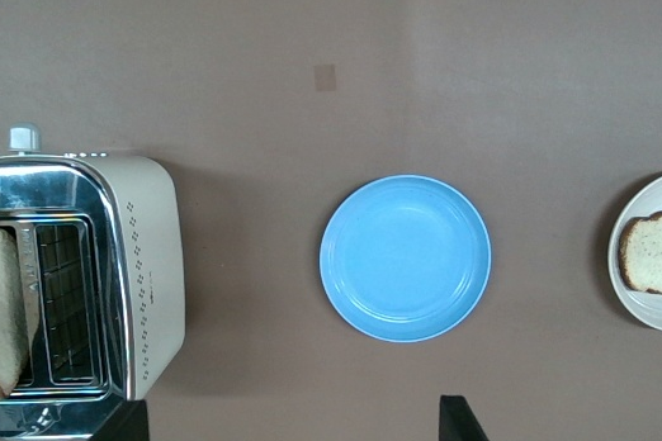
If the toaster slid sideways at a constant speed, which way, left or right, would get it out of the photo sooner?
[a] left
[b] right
a

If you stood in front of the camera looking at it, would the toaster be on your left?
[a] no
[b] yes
a

